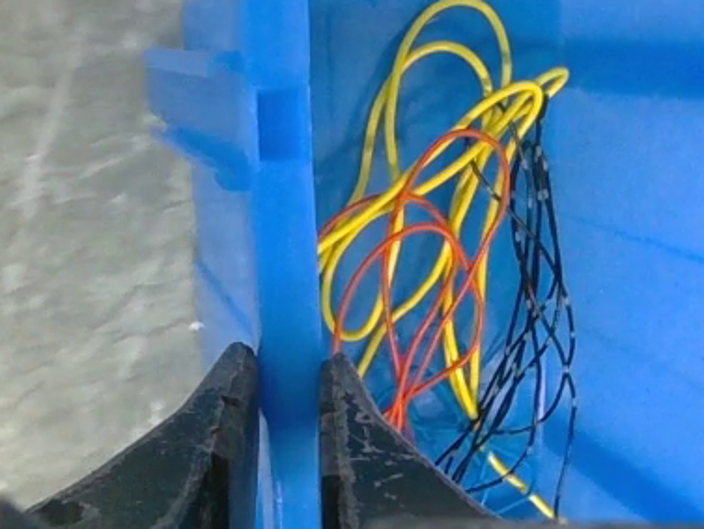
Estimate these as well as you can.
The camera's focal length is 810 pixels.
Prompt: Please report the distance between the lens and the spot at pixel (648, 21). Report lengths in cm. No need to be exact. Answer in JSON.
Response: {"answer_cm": 23}

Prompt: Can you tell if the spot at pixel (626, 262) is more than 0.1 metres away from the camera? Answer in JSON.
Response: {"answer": true}

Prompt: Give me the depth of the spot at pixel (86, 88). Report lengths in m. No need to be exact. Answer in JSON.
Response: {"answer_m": 0.22}

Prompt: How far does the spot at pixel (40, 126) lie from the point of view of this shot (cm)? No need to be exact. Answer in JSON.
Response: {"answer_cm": 22}

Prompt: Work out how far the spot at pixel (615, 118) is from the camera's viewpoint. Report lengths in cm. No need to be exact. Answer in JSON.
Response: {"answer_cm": 25}

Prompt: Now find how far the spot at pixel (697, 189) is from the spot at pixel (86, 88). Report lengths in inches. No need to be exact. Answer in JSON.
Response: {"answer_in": 7}

